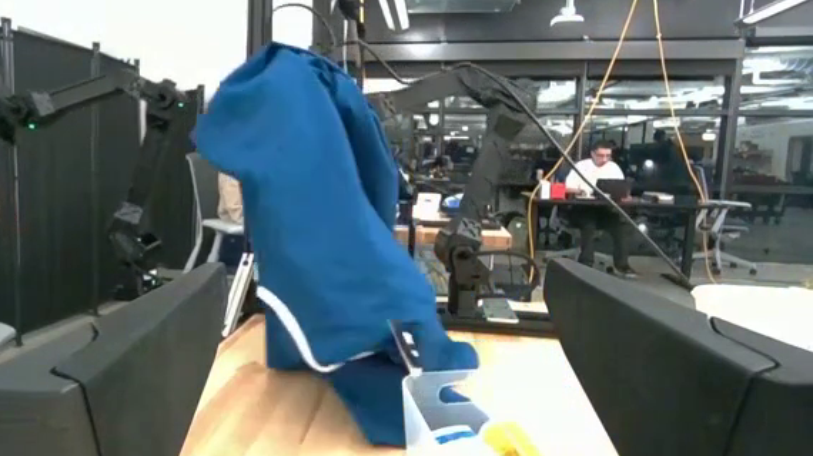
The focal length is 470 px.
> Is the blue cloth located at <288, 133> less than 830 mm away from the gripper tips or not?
Yes.
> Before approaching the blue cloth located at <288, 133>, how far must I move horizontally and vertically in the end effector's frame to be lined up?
Left by 74 mm / down by 32 mm.
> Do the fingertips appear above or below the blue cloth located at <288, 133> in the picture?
Below.
